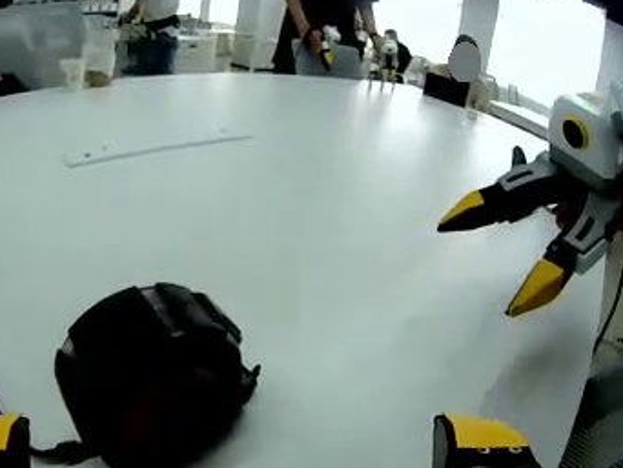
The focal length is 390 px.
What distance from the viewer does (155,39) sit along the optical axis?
2.526 meters

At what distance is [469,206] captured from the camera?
0.264 metres

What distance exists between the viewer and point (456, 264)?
409 mm

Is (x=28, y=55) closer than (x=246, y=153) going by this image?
No

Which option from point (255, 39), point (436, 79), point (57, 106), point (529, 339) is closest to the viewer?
point (529, 339)

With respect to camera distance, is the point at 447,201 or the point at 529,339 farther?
the point at 447,201

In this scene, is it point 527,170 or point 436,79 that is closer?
point 527,170

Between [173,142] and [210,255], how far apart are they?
0.310m

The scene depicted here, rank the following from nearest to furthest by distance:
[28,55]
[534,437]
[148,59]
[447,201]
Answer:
1. [534,437]
2. [447,201]
3. [28,55]
4. [148,59]

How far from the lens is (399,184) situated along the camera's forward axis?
0.588 metres

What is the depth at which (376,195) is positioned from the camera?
52.7cm

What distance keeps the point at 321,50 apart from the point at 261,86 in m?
0.491

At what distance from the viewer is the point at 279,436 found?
0.201 m

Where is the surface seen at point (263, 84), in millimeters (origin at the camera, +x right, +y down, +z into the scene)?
(-141, -475, 1150)

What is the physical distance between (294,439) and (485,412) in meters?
0.143

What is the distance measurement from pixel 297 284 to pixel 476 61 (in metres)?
2.031

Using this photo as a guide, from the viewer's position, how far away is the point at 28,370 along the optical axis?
0.184 meters

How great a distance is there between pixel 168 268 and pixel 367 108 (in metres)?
0.946

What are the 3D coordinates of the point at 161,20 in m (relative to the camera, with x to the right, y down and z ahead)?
(-1.079, -1.654, 2.453)

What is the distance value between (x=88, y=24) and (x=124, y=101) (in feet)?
1.297

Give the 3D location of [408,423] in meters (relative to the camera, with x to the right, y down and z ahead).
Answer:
(0.068, 0.121, 0.224)

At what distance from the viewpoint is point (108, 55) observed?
0.819 metres

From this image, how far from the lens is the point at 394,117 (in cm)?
107.6
